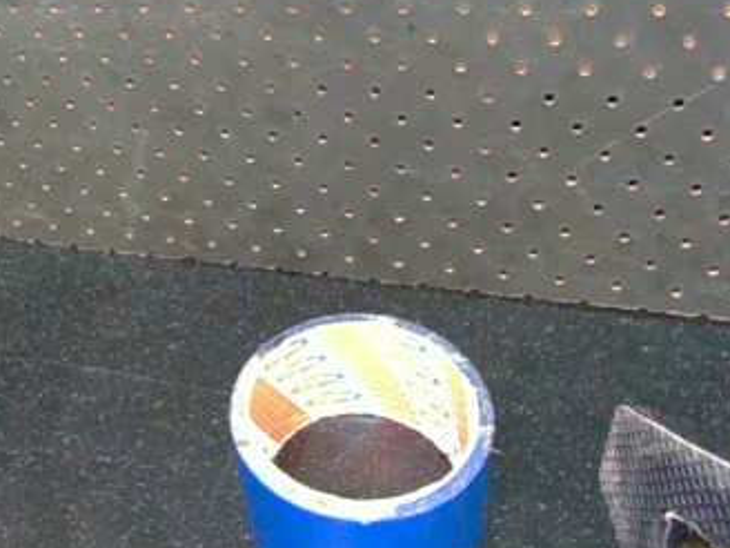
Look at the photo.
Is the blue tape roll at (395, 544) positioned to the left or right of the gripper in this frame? right
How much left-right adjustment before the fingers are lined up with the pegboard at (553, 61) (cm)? 11.8 centimetres to the right
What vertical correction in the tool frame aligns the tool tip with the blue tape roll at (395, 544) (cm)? 11.9 centimetres down
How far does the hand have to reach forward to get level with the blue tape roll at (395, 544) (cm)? 6.9 centimetres
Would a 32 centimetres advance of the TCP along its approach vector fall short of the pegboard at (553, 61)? no
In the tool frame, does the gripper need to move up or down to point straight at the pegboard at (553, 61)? down
